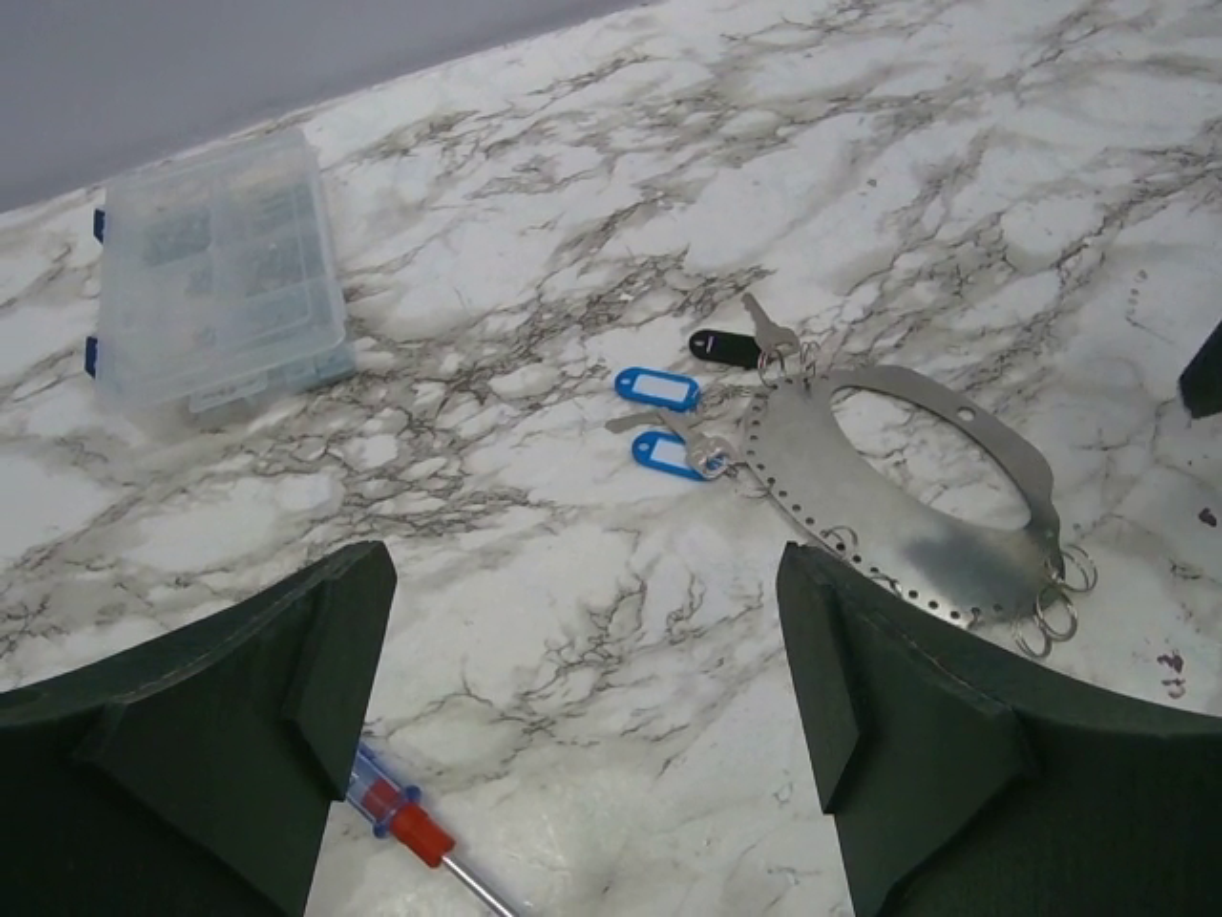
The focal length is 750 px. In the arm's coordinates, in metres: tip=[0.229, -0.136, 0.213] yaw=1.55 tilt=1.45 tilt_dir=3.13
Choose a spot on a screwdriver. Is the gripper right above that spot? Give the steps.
Screwdriver: pixel (388, 801)
Where the gripper would land: (648, 767)
Error right in the picture ≈ -0.106 m
Error up in the picture ≈ -0.015 m
Picture right, in the arm's axes = (cos(yaw), sin(yaw)) = (cos(1.55), sin(1.55)) = (0.021, 1.000)
Picture up, in the arm's axes = (-sin(yaw), cos(yaw)) = (-1.000, 0.021)
Move = error right * picture right + error up * picture up = -0.106 * (0.021, 1.000) + (-0.015) * (-1.000, 0.021) = (0.013, -0.106) m
New position = tip + move = (0.229, -0.136) + (0.013, -0.106) = (0.242, -0.242) m
Length of the move = sqrt(0.013^2 + (-0.106)^2) = 0.107 m
Lined up (within 0.02 m)? 0.107 >= 0.02, so no
